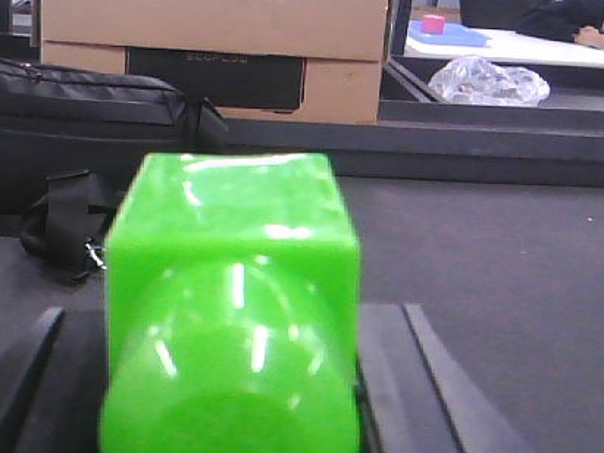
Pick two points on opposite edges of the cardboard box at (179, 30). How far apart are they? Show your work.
Actual size ≈ 44.6 cm
Edge pixels: (42, 21), (385, 45)
Apparent size = √((385 − 42)² + (45 − 21)²) = 344 px
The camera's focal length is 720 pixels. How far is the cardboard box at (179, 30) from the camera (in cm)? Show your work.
Depth = focal length × actual size ÷ apparent size = 720 × 44.6 ÷ 344 = 93.3 cm
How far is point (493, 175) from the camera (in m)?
1.002
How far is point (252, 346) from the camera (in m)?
0.075
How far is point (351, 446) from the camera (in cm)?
7.7
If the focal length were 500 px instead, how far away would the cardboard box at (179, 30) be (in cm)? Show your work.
Depth = focal length × actual size ÷ apparent size = 500 × 44.6 ÷ 344 = 64.8 cm
